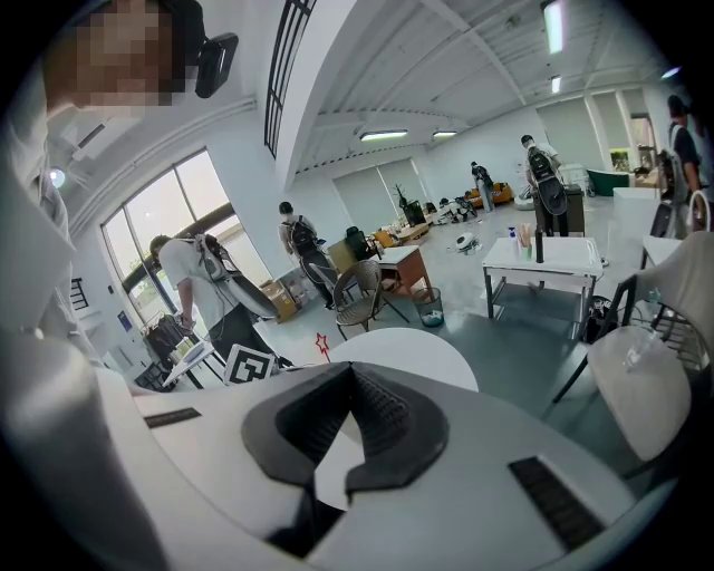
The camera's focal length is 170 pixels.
Work out whether the surface at [436, 148] or the table near [413, 356] is the more distant one.
Answer:
The surface at [436, 148], I'd say.
Does the surface at [462, 201] appear closer to the camera than the surface at [243, 196] in this picture? Answer yes or no.
Answer:
No
How long would a straight line from the table near [413, 356] to the surface at [420, 322] be?
Answer:
roughly 3.8 feet
What's farther from the viewpoint: the surface at [349, 228] or the surface at [315, 147]?
Answer:
The surface at [349, 228] is the more distant one.
